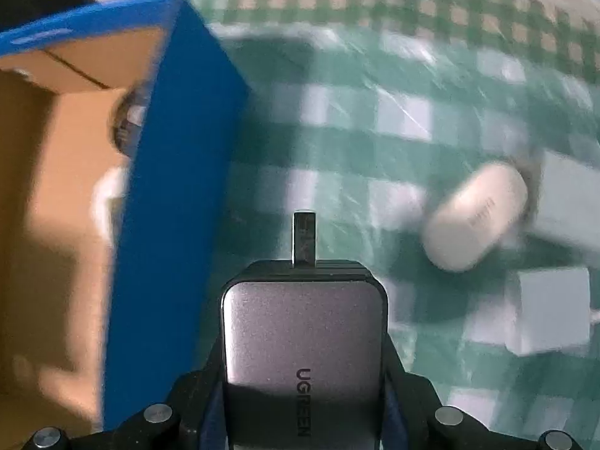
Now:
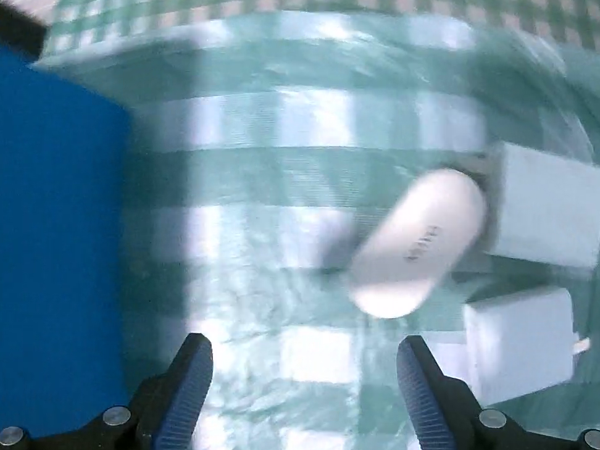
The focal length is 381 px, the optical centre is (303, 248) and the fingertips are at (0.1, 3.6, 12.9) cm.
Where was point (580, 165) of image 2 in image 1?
[598, 171]
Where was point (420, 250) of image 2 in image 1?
[479, 218]
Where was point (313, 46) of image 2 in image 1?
[404, 61]
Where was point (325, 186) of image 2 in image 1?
[408, 167]
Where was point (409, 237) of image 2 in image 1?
[471, 207]
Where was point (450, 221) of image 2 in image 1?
[502, 199]
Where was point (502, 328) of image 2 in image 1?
[536, 290]
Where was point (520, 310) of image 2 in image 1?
[550, 278]
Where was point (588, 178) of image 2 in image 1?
out of view
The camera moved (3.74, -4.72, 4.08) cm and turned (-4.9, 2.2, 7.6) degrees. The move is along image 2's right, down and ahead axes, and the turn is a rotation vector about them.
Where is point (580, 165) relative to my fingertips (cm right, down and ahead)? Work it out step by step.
In image 1: (598, 171)
Lens distortion: too large to triangulate
Depth by eye ≈ 14.1 cm
Right of the camera ≈ 13.0 cm
Down from the camera ≈ -3.9 cm
From the fingertips = (right, down, depth) − fingertips = (13.0, -3.9, 14.1) − (0.1, 3.6, 12.9) = (12.9, -7.5, 1.2) cm
If I closed now, would that point be between the fingertips? no
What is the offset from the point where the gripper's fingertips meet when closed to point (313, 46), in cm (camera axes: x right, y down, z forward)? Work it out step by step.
In image 1: (404, 61)
Lens distortion: too large to triangulate
Depth by eye ≈ 18.0 cm
Right of the camera ≈ 0.5 cm
Down from the camera ≈ -10.6 cm
From the fingertips = (right, down, depth) − fingertips = (0.5, -10.6, 18.0) − (0.1, 3.6, 12.9) = (0.4, -14.2, 5.1) cm
If I closed now, would that point be between the fingertips? no
